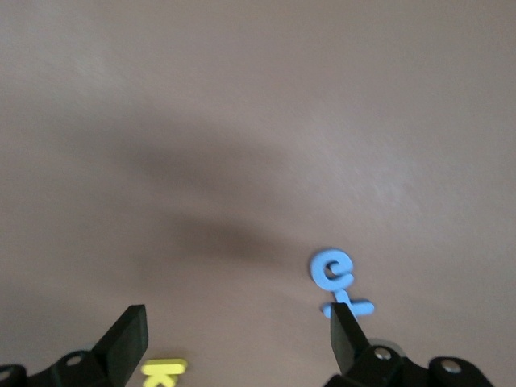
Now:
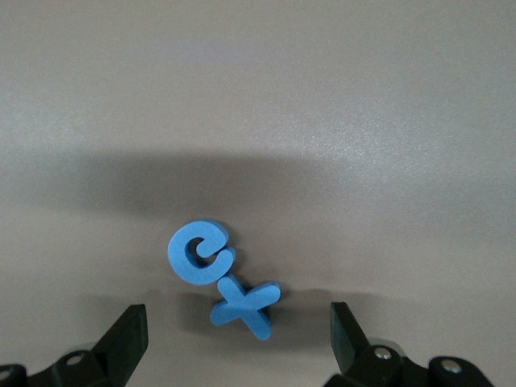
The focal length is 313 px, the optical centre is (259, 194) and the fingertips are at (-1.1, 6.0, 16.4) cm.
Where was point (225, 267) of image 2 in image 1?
[345, 284]
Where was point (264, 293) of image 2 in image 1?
[363, 306]
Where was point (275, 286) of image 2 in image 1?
[370, 303]
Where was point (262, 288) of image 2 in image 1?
[363, 303]
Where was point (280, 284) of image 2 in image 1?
[372, 302]
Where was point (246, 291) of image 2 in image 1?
[349, 301]
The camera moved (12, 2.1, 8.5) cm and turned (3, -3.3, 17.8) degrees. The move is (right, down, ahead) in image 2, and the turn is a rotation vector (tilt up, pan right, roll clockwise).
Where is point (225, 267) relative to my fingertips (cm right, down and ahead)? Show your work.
Same point in image 1: (345, 284)
Lens distortion: small
Without the rotation = (345, 284) rotated by (-3, 3.3, -17.8) degrees = (393, 269)
Disparity in x = 393 − 225 = 168 px
Pixels from centre = 393 − 259 = 134 px
Depth = (focal length × move right − pixels from centre × move ahead) ÷ disparity = (313 × 12 − 134 × 8.5) ÷ 168 = (3756 − 1139) ÷ 168 = 2617 ÷ 168 = 15.6 cm
Right of the camera = (x − centre x) × depth ÷ focal length = (225 − 259) × 15.6 ÷ 313 = -1.7 cm
Down from the camera = (y − centre y) × depth ÷ focal length = (267 − 194) × 15.6 ÷ 313 = 3.6 cm
From the fingertips = (right, down, depth) − fingertips = (-1.7, 3.6, 15.6) − (-1.1, 6.0, 16.4) = (-0.6, -2.4, -0.8) cm
Between the fingers? no
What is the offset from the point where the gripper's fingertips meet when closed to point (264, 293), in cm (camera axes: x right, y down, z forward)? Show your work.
Same point in image 1: (363, 306)
Lens distortion: small
Without the rotation = (363, 306) rotated by (-3, 3.3, -17.8) degrees = (419, 286)
Disparity in x = 419 − 264 = 155 px
Pixels from centre = 419 − 259 = 160 px
Depth = (focal length × move right − pixels from centre × move ahead) ÷ disparity = (313 × 12 − 160 × 8.5) ÷ 155 = (3756 − 1360) ÷ 155 = 2396 ÷ 155 = 15.5 cm
Right of the camera = (x − centre x) × depth ÷ focal length = (264 − 259) × 15.5 ÷ 313 = 0.2 cm
Down from the camera = (y − centre y) × depth ÷ focal length = (293 − 194) × 15.5 ÷ 313 = 4.9 cm
From the fingertips = (right, down, depth) − fingertips = (0.2, 4.9, 15.5) − (-1.1, 6.0, 16.4) = (1.3, -1.1, -0.9) cm
Between the fingers? maybe
